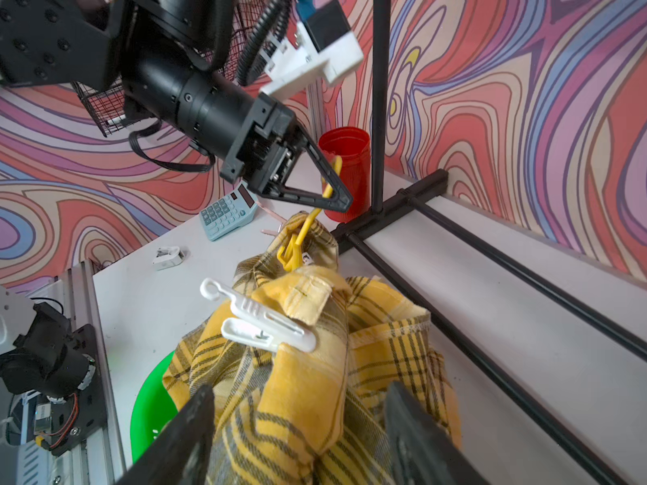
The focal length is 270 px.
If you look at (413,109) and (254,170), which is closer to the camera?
(254,170)

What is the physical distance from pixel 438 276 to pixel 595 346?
8.01 inches

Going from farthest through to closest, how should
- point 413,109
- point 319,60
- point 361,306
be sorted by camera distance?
point 413,109 → point 361,306 → point 319,60

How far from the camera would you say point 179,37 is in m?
0.19

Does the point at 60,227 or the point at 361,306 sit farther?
the point at 60,227

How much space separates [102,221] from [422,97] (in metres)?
0.78

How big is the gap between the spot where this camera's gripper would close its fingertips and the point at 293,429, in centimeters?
6.1

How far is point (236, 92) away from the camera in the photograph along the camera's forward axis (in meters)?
0.22

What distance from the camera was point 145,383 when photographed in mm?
316

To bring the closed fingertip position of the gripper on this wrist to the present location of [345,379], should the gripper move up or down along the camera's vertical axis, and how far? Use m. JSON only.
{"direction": "down", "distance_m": 0.029}

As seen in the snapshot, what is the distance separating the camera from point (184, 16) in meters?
0.19

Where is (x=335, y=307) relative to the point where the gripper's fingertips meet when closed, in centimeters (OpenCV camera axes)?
(1.4, -0.8, 9.6)

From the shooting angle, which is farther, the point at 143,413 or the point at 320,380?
the point at 143,413

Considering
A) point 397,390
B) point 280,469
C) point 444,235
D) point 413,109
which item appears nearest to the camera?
point 397,390

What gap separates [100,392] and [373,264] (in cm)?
48.0

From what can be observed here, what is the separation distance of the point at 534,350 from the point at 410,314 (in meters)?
0.26

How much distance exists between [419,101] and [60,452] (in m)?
0.84

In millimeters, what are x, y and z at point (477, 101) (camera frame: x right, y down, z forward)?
(283, -244, 527)

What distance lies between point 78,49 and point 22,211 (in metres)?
0.57

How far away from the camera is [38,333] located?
1.091 feet

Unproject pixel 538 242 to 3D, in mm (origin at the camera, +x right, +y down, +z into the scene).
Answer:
(384, 0, 521)

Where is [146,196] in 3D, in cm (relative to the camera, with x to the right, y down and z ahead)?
(-44.7, -10.8, 64.9)

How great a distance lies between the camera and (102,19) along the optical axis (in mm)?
175

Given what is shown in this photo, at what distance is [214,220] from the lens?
63.7 cm

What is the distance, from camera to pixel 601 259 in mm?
499

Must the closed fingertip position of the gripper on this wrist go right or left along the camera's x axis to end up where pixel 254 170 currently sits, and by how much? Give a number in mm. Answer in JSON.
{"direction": "left", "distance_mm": 53}

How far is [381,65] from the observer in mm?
388
